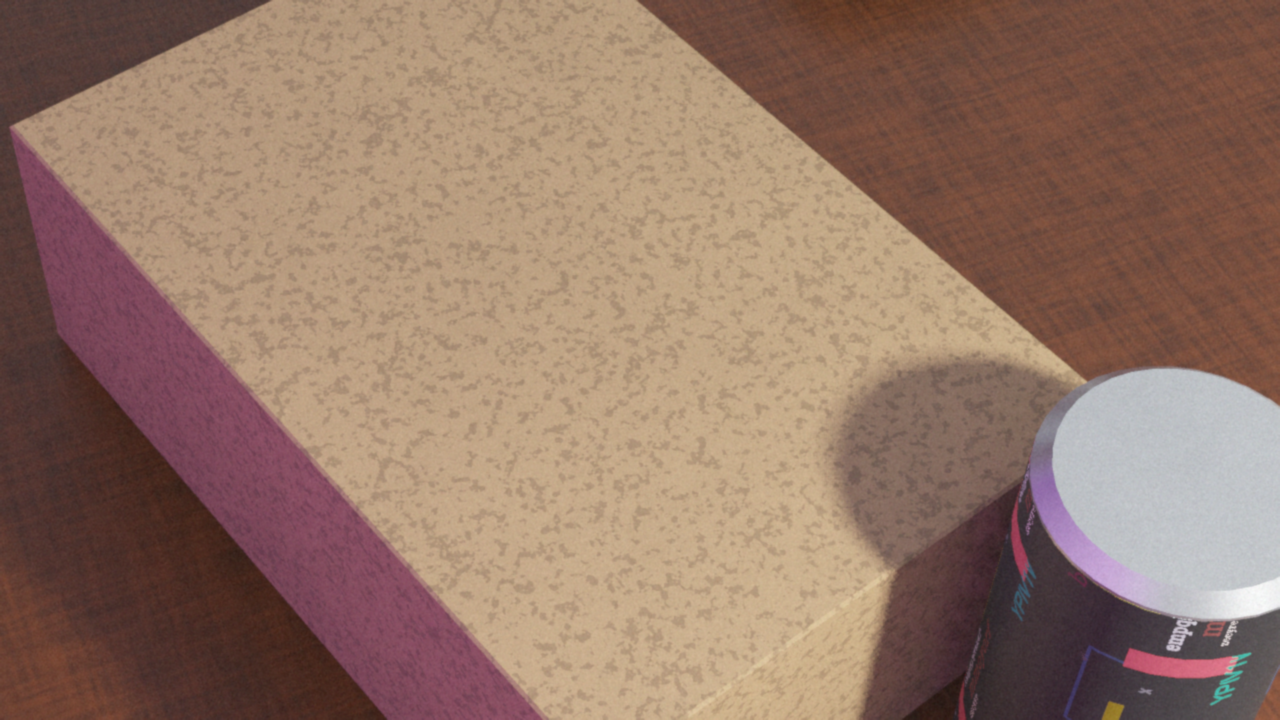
which nearer the point at <1234, 328> vs the point at <333, 263>	The point at <333, 263>
the point at <190, 27>–the point at <1234, 328> distance	13.3 inches
the point at <525, 664> camera depth	19.2 inches
camera distance the point at <1138, 231> minus the point at <96, 142>	4.4 inches
